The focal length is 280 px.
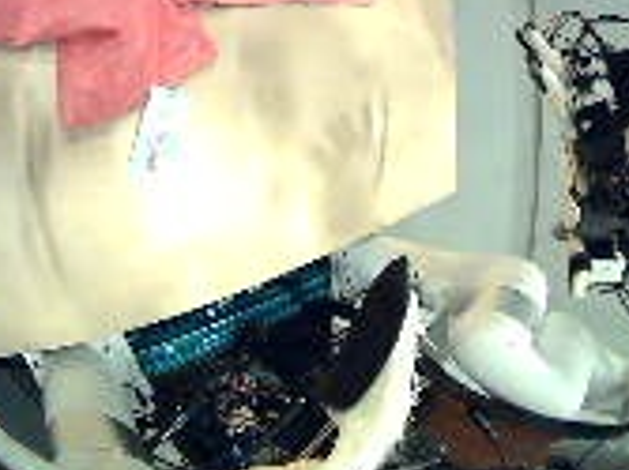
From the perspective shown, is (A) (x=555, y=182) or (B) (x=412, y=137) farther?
(A) (x=555, y=182)

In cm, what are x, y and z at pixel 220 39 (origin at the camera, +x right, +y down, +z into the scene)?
(-10.8, -19.1, 24.5)

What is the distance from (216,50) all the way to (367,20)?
262mm

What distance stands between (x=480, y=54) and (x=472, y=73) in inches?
3.24

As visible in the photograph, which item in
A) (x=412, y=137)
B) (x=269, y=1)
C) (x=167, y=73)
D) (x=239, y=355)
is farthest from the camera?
(x=412, y=137)

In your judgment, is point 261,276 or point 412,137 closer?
point 261,276

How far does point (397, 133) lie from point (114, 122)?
0.42 m

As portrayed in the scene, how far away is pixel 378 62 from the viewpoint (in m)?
0.39

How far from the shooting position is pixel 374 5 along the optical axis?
35.3 centimetres

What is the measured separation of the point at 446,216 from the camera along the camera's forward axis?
1.20 meters

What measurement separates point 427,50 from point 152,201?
56.0 cm

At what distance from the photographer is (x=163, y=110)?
24.1 centimetres

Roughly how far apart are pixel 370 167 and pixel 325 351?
13.90 inches

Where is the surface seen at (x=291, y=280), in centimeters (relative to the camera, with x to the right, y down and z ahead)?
(-3.6, 7.1, 46.8)

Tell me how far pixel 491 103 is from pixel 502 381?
1.00 m

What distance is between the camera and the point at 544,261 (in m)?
0.96

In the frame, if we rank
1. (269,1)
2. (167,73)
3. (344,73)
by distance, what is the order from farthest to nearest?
(344,73)
(269,1)
(167,73)

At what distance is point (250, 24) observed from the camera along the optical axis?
0.26 metres

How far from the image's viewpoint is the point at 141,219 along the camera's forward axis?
0.26 metres

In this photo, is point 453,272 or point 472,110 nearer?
point 453,272

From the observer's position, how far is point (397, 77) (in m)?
0.43

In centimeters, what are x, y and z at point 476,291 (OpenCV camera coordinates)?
(20.0, 8.4, 34.0)

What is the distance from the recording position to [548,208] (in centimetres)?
87.3
